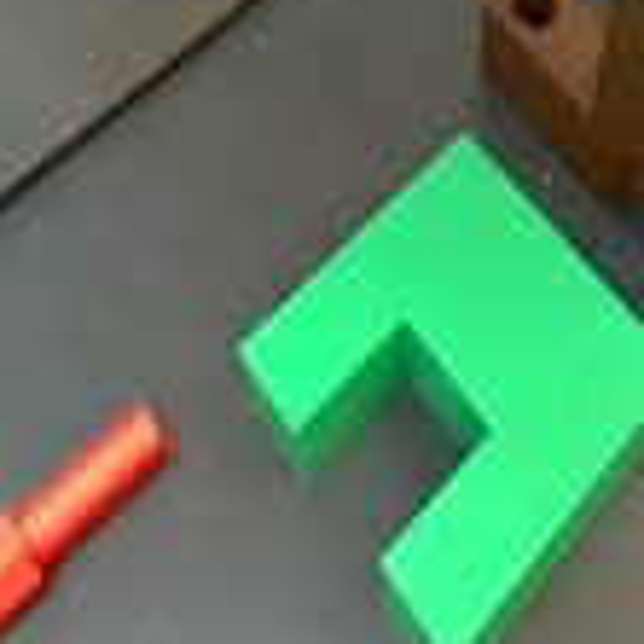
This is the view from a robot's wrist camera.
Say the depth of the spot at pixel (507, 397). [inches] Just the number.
11
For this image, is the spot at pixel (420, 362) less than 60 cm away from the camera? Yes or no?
Yes.
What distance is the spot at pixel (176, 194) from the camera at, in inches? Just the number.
14
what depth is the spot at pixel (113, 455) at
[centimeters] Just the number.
30
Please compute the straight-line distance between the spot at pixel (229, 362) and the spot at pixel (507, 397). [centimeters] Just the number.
10
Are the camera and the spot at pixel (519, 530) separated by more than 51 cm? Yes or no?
No.
